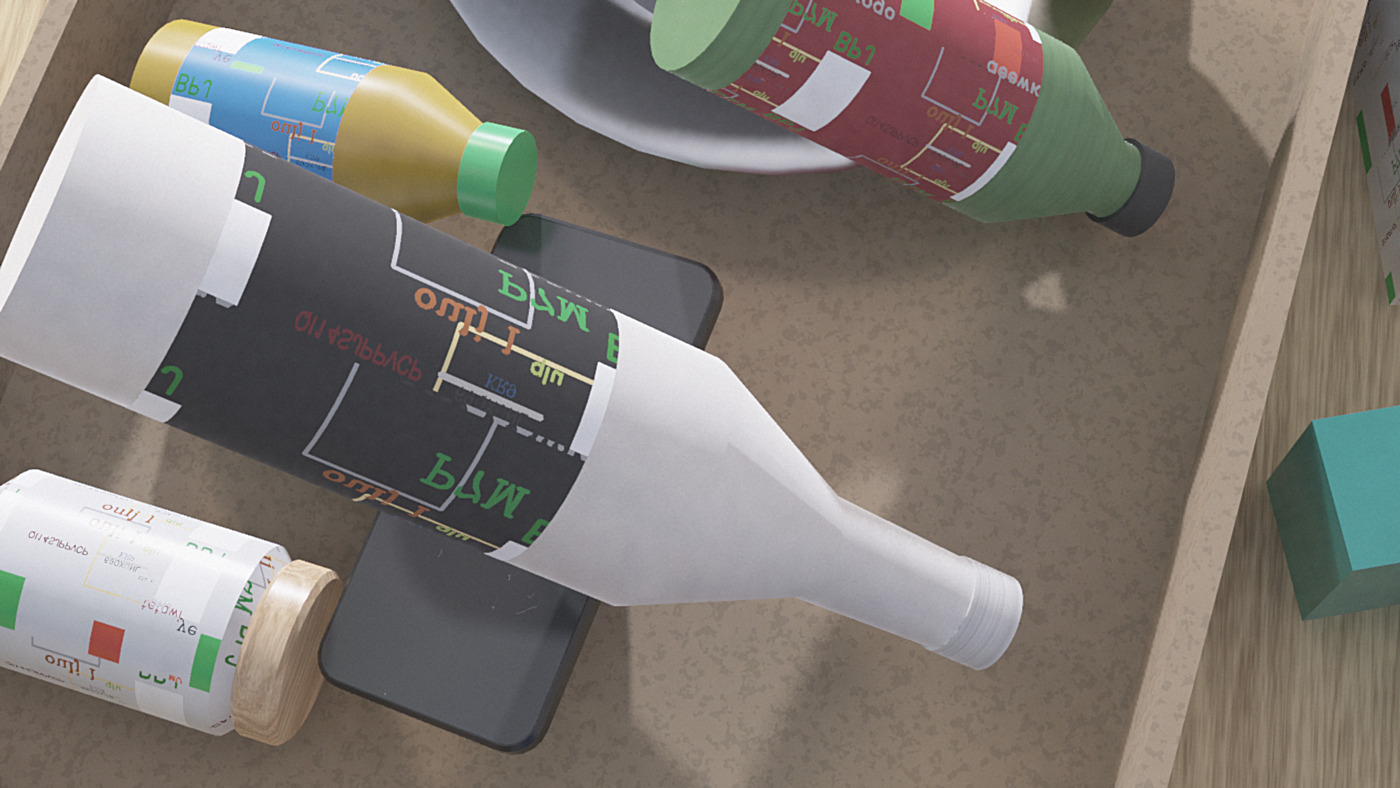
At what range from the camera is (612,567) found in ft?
2.063

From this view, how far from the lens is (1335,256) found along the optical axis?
0.788 m

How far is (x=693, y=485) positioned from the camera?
622 millimetres

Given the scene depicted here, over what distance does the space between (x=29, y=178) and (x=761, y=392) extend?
9.71 inches

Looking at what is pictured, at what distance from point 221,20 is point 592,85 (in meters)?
0.138

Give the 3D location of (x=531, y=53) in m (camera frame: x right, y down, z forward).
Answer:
(-0.057, -0.116, 0.792)

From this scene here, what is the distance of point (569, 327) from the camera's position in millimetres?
618

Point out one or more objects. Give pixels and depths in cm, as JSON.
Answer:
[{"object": "jar", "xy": [159, 610], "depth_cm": 68.9}]

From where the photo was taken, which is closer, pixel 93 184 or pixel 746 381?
pixel 93 184

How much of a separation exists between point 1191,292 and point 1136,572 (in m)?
0.100

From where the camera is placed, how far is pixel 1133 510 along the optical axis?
0.757 meters

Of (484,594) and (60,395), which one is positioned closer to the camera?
(484,594)

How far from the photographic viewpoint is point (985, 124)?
70.8cm

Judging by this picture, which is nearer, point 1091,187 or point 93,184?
point 93,184

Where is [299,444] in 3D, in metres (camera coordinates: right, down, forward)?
(-0.103, 0.013, 0.599)

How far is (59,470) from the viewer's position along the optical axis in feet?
2.517

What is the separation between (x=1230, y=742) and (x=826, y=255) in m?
0.207

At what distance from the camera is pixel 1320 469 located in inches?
27.59
